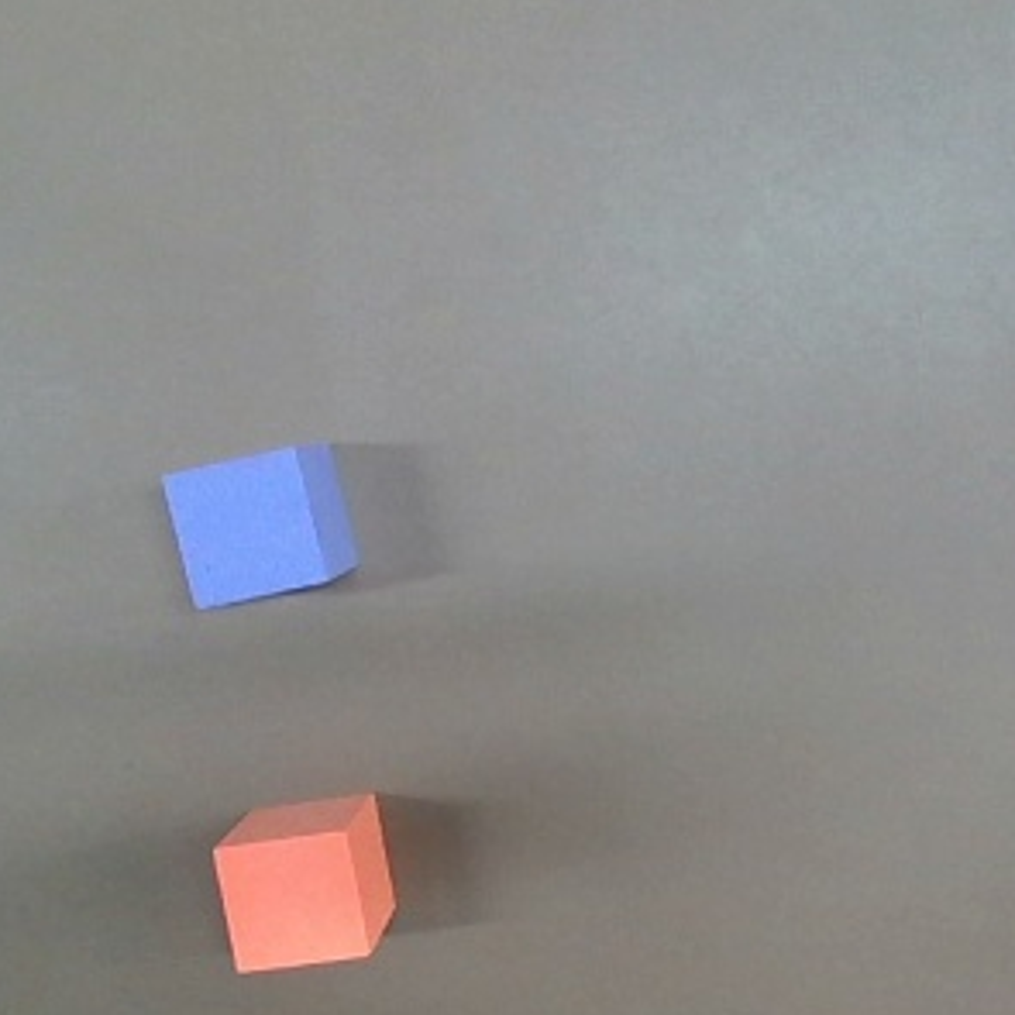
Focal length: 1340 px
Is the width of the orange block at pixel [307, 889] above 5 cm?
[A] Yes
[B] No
A
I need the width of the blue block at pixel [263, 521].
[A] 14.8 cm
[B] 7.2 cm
B
